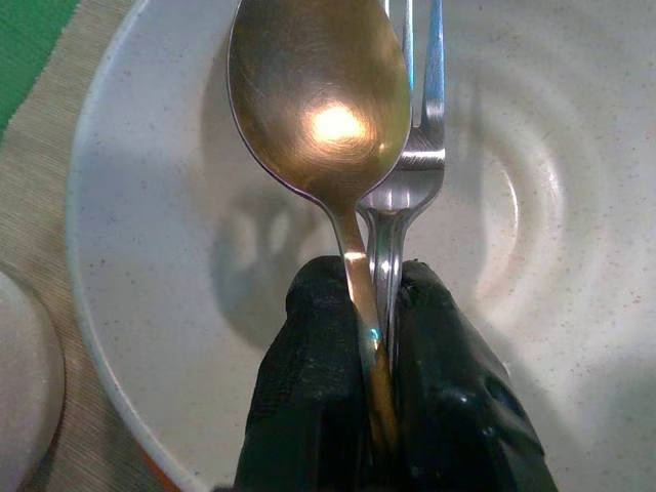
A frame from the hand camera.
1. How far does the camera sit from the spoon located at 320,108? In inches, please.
It's roughly 4.0in from the lens.
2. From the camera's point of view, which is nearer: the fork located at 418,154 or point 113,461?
The fork located at 418,154 is the nearer one.
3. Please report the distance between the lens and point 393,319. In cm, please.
Depth: 8.1cm.
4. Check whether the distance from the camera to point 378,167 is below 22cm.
Yes.
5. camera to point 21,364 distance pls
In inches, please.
Approximately 5.8in.
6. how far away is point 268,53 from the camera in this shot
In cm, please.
Roughly 9.9cm.
